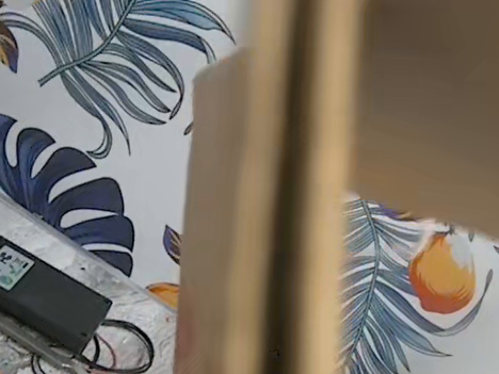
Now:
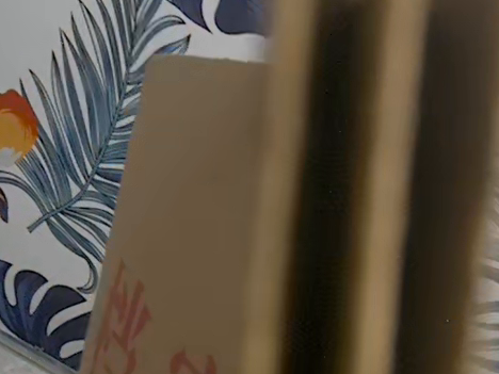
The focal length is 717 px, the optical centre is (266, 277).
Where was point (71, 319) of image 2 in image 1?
[78, 185]
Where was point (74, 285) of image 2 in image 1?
[84, 148]
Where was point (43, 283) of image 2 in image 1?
[49, 144]
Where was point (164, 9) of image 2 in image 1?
out of view
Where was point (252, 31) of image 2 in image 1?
out of view
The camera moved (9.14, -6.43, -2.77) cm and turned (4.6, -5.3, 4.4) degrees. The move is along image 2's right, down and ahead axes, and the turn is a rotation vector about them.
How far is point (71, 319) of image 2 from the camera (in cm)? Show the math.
In image 1: (78, 185)
Lens distortion: small, but non-square pixels can throw off triangulation
Depth by eye ≈ 85.7 cm
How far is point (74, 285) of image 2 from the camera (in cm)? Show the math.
In image 1: (84, 148)
Lens distortion: small, but non-square pixels can throw off triangulation
Depth by eye ≈ 83.8 cm
